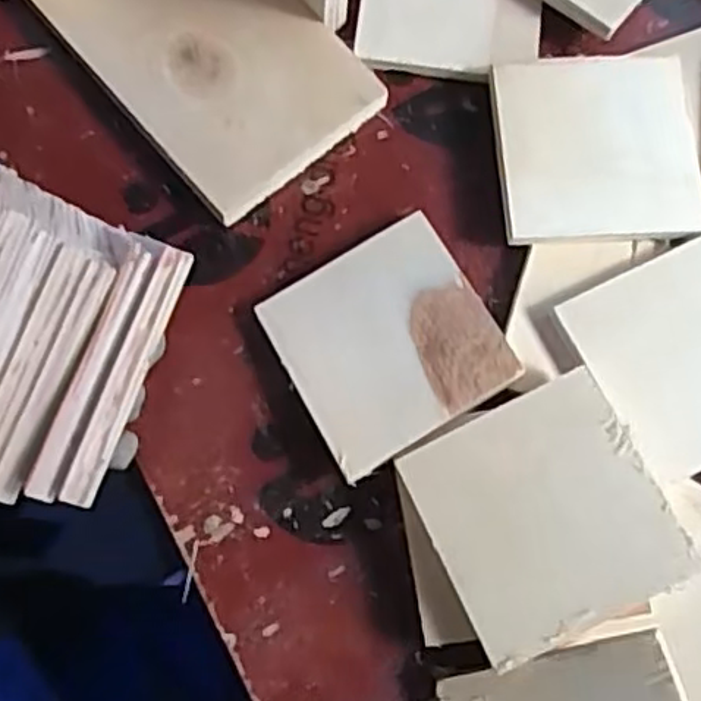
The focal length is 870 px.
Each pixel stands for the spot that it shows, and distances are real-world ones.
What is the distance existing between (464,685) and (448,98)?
0.270 meters

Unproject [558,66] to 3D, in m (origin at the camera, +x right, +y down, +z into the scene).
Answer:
(0.099, -0.136, 0.418)

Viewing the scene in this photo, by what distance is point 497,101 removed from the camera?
41.7cm

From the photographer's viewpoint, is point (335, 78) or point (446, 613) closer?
point (446, 613)

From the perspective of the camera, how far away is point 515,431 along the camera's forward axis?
374 millimetres

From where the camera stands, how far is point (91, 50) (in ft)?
1.345

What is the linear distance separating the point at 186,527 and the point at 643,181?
0.851 ft

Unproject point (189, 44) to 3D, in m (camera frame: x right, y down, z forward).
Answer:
(-0.079, -0.150, 0.417)

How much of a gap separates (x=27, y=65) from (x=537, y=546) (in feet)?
1.084

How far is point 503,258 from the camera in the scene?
0.414 meters

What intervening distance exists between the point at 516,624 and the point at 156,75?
0.959 ft

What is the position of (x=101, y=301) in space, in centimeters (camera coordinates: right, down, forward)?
(-8.1, -1.6, 28.0)

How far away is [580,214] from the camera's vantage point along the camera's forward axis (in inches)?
15.88

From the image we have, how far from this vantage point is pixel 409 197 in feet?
1.389

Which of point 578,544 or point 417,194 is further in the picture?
point 417,194

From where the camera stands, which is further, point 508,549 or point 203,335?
point 203,335

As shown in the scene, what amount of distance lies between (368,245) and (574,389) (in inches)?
4.35

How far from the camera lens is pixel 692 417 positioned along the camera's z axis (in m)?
0.388

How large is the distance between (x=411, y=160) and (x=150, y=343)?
19.5cm

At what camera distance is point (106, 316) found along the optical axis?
0.280 m

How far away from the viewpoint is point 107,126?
0.415m
